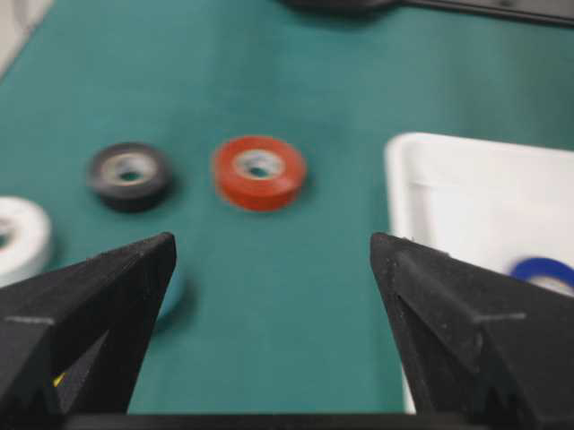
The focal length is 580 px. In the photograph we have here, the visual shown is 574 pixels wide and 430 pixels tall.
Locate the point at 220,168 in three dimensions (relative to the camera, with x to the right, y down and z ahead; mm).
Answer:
(-53, -45, 477)

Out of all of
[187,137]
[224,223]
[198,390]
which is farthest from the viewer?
[187,137]

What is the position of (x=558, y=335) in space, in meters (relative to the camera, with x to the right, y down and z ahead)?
(0.039, 0.016, 0.082)

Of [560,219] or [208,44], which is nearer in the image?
[560,219]

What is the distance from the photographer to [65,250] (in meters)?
0.433

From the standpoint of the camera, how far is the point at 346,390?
0.380 metres

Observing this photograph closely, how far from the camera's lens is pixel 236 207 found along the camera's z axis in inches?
18.80

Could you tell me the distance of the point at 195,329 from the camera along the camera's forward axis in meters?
0.400

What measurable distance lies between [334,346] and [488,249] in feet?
0.529

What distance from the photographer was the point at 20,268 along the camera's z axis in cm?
40.4

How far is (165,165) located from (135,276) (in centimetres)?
36.4

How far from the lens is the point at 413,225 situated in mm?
475

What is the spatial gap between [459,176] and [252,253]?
0.653ft

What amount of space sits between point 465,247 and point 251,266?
0.570 ft

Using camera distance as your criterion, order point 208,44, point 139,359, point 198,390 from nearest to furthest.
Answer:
point 139,359 < point 198,390 < point 208,44

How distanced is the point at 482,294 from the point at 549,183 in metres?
0.460

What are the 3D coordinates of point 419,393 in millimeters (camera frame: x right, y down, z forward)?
(28, 35, 120)

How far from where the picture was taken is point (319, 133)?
21.64 inches

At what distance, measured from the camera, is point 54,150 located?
0.501m

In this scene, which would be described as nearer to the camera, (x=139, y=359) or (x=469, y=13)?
(x=139, y=359)

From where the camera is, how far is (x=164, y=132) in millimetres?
530

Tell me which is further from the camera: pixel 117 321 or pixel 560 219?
pixel 560 219
